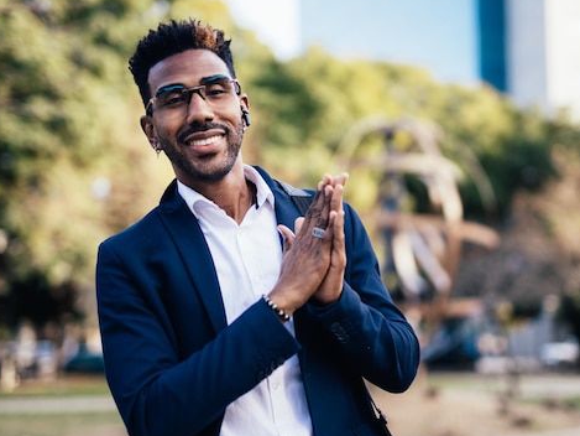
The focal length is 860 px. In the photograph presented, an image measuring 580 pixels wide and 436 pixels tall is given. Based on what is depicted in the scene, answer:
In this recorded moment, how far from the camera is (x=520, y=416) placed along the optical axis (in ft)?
49.0

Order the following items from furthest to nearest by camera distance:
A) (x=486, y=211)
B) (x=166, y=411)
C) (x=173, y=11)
(x=486, y=211)
(x=173, y=11)
(x=166, y=411)

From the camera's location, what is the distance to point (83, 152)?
22156mm

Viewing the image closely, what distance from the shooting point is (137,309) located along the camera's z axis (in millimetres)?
2065

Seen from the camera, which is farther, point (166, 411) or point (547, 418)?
point (547, 418)

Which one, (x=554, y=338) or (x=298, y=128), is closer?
(x=298, y=128)

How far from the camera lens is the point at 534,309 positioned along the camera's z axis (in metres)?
40.1

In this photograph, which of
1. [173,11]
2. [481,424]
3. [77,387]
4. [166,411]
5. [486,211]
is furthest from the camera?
[486,211]

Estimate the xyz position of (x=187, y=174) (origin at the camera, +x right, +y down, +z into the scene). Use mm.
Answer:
(-267, -114, 2256)

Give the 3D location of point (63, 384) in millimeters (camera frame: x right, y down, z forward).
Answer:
(-8272, 6081, 31904)

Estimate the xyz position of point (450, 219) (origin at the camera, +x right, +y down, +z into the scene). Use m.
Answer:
(3.51, 0.04, 18.79)

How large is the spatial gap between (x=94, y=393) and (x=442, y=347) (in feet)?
64.4

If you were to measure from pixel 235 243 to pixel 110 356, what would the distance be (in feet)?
1.36

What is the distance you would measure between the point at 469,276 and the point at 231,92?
3563 centimetres

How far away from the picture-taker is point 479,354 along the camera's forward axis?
1750 inches

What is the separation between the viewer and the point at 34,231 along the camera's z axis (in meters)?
23.3

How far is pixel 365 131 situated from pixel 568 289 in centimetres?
1115

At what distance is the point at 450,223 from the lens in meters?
18.7

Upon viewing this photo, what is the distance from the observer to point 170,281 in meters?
2.09

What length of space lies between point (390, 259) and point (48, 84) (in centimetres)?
1091

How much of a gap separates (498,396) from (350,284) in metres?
15.7

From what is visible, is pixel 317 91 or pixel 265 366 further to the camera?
pixel 317 91

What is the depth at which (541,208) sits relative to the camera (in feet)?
112
